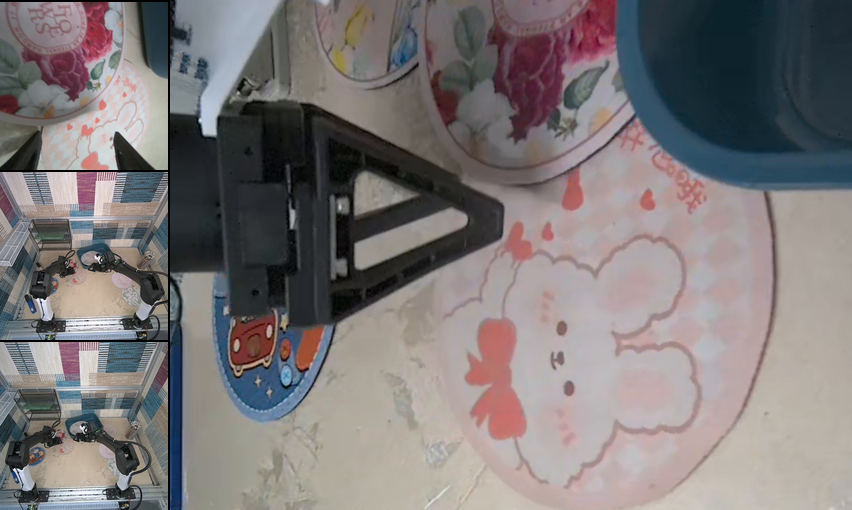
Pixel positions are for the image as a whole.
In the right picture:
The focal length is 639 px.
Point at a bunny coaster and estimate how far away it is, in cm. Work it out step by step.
Position in the image: (601, 344)
Endpoints: (531, 206), (713, 448)
Span in the image = sqrt((713 - 531)^2 + (448 - 206)^2) = 303 px
Real span ≈ 13.3 cm
Depth = focal length * real span / span in the image = 639 * 13.3 / 303 = 28.0 cm
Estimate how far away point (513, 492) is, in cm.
29.7
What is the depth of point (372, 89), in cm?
39.6
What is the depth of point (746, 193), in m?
0.234
